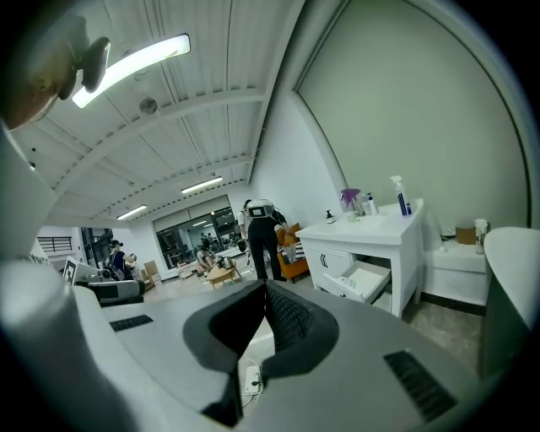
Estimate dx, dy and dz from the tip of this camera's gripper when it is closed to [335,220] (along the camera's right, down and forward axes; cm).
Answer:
(73.2, -3.4, 115.2)

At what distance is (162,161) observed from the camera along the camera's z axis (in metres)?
2.170

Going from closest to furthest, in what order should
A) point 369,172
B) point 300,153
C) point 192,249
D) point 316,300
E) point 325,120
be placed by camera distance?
point 316,300, point 369,172, point 325,120, point 300,153, point 192,249

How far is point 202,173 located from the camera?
3.121 metres

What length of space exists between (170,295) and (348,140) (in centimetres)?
465.1

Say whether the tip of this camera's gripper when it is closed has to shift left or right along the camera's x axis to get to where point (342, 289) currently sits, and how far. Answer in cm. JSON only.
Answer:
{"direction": "right", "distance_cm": 39.0}

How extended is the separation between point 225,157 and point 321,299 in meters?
3.715

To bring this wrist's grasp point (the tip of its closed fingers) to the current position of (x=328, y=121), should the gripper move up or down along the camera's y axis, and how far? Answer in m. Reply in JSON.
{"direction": "up", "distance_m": 1.145}

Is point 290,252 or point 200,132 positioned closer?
point 290,252

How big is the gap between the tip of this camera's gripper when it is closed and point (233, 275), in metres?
2.182

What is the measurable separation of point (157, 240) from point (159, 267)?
3.696ft

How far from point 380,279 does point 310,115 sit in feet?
5.921

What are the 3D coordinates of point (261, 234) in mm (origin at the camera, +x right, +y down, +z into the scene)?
(-69, 217, 1700)

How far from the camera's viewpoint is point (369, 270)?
0.627m

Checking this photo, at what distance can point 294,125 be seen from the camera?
1.461m

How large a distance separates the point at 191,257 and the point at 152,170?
3.208 m

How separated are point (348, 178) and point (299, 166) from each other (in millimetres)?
718

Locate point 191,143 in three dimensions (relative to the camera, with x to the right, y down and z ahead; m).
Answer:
(-1.500, -1.502, 2.085)

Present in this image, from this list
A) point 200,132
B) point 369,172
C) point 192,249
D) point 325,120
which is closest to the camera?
point 369,172

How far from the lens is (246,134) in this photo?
253.3 cm

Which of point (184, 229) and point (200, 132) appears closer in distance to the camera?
point (200, 132)

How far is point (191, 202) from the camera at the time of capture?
4.304 metres

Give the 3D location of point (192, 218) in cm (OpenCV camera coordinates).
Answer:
(-272.4, 0.1, 429.9)

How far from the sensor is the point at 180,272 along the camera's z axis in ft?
13.708

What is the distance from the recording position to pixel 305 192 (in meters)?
1.832

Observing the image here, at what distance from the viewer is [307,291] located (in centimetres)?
8.2
